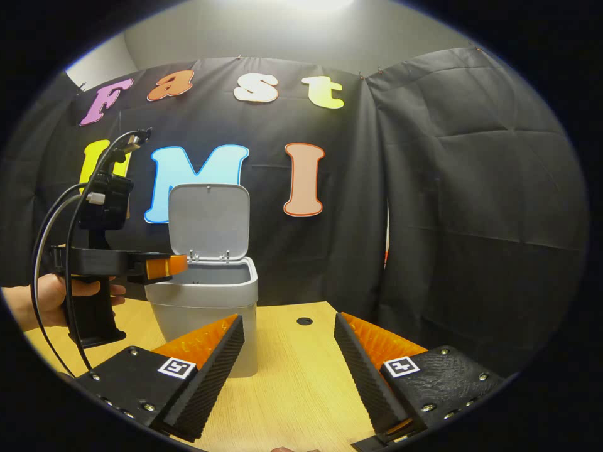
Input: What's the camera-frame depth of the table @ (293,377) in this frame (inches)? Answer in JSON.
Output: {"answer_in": 11.9}
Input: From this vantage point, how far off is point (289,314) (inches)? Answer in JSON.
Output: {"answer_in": 24.5}
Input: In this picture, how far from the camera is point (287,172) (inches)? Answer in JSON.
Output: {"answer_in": 26.7}
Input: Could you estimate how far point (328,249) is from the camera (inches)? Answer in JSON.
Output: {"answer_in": 31.1}
